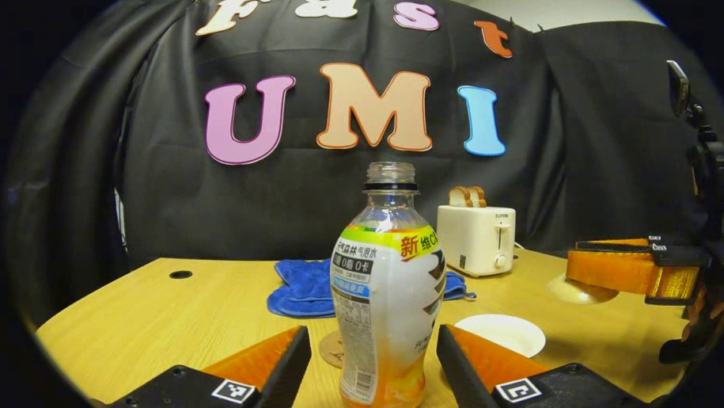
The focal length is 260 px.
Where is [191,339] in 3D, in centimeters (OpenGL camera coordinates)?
(-21.4, -18.2, -21.6)

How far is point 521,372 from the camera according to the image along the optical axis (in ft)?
0.224

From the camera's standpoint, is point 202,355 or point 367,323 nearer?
point 367,323

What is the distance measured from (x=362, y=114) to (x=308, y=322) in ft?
2.024

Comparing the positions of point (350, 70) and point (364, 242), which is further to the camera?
point (350, 70)

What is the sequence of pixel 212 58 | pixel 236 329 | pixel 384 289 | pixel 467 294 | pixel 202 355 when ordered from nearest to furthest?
1. pixel 384 289
2. pixel 202 355
3. pixel 236 329
4. pixel 467 294
5. pixel 212 58

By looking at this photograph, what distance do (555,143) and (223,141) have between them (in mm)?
1103

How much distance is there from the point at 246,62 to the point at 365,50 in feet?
1.274

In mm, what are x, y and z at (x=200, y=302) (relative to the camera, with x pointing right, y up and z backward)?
(-269, -176, -326)

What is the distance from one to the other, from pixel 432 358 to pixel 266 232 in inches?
22.48

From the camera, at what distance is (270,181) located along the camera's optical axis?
25.99 inches

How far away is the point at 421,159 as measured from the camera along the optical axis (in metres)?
0.752

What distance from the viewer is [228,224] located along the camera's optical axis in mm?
638

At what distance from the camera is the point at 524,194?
0.746 metres

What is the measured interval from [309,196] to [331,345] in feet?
1.624

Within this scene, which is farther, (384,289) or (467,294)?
(467,294)

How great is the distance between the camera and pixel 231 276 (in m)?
0.468

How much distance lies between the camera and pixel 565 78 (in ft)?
2.162

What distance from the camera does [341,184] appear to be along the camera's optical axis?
0.695 meters

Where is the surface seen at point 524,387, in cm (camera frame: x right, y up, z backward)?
(5.7, -7.3, -5.2)

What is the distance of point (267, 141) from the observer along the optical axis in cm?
65.4

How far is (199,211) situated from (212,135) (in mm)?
249

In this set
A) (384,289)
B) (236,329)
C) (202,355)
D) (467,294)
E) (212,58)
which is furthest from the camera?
(212,58)
